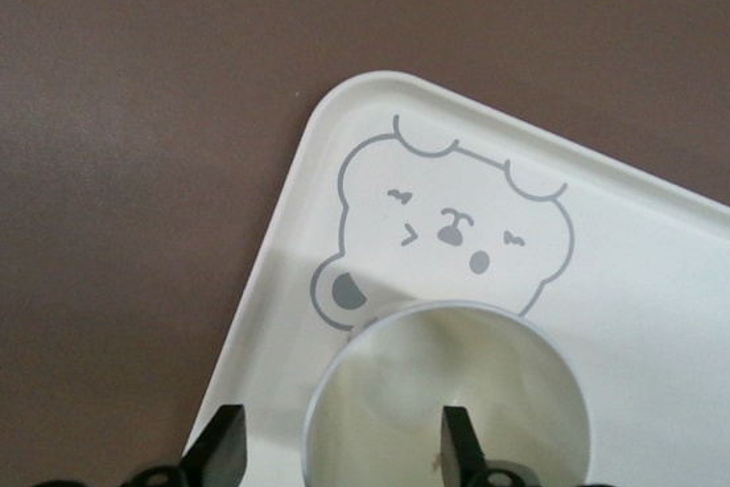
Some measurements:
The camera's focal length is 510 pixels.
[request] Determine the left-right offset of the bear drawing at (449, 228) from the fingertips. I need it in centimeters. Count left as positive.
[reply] -4.2
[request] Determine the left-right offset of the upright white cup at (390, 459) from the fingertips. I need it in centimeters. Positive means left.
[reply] -1.6
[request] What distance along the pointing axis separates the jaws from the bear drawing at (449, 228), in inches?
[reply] 2.2
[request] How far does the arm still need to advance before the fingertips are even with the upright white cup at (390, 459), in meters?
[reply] 0.021
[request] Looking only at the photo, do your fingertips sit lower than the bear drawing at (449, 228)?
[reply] yes
